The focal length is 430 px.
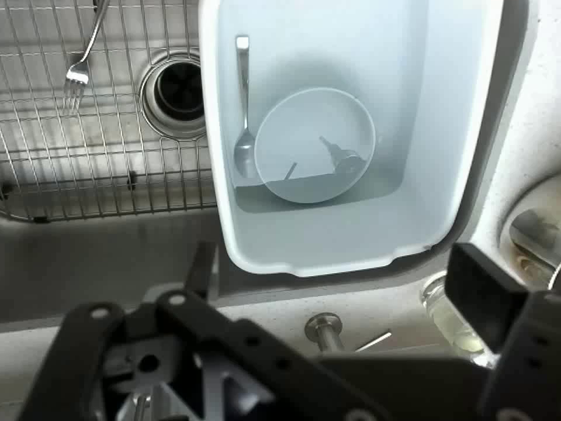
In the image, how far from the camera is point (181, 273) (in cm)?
59.5

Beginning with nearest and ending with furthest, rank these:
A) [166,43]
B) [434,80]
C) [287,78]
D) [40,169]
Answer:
[434,80]
[287,78]
[166,43]
[40,169]

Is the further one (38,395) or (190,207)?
(190,207)

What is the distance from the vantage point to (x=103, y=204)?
2.256 feet

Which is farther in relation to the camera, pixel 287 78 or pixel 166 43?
pixel 166 43

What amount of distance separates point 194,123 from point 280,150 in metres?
0.15

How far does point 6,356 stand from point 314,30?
558 millimetres

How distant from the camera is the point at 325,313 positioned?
63.6 cm

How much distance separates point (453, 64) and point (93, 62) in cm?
45.1

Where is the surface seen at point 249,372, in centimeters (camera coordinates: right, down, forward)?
(-0.6, 3.1, 8.3)

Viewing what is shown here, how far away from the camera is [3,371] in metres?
0.53

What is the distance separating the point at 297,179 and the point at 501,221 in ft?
1.00

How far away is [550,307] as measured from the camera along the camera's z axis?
118mm

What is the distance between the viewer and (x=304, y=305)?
2.033 feet

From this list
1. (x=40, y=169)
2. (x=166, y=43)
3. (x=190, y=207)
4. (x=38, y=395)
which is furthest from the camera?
(x=190, y=207)

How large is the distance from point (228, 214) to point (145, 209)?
308 millimetres

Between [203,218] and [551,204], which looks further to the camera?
[203,218]

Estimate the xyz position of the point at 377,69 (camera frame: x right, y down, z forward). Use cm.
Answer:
(12.1, -17.9, 55.4)

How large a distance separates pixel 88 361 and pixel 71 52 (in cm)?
58.1

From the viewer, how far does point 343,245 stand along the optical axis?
1.782ft

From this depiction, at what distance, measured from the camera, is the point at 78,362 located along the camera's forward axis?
0.290 feet

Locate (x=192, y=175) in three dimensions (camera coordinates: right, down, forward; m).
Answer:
(-0.146, -0.057, 0.698)

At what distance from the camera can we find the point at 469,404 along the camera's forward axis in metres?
0.09
